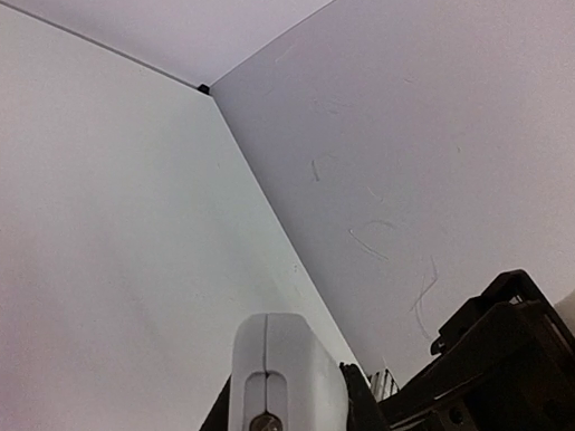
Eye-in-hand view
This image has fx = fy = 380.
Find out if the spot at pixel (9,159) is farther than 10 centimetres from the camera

Yes

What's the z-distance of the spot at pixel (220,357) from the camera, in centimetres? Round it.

Roughly 39 centimetres

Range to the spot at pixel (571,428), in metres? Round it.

Roughly 0.09 metres

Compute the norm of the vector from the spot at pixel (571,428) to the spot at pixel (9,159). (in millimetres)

Roughly 398 millimetres

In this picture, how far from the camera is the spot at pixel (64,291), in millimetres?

Roughly 262 millimetres

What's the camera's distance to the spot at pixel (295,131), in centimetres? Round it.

Roughly 78 centimetres

